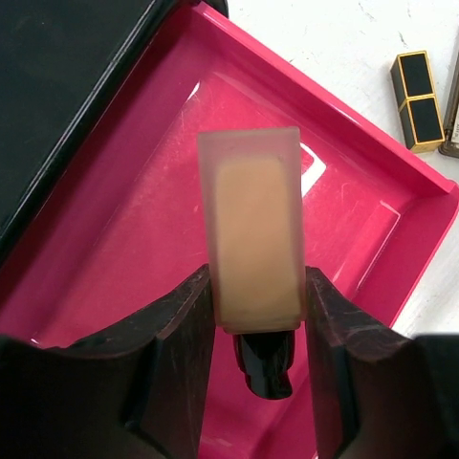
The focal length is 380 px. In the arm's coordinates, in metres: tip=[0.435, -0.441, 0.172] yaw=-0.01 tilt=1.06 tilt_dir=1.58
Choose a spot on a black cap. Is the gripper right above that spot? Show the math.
Black cap: pixel (264, 354)
Where the gripper would land: (261, 275)
Error right in the picture ≈ 0.001 m
Error up in the picture ≈ -0.030 m
Picture right, in the arm's axes = (cos(yaw), sin(yaw)) = (cos(-0.01), sin(-0.01)) = (1.000, -0.010)
Picture up, in the arm's axes = (-sin(yaw), cos(yaw)) = (0.010, 1.000)
Move = error right * picture right + error up * picture up = 0.001 * (1.000, -0.010) + (-0.030) * (0.010, 1.000) = (0.001, -0.030) m
Goal = tip + move = (0.435, -0.441) + (0.001, -0.030) = (0.436, -0.471) m
Distance to move = sqrt(0.001^2 + (-0.030)^2) = 0.030 m
Lined up (within 0.02 m)? 0.030 >= 0.02, so no
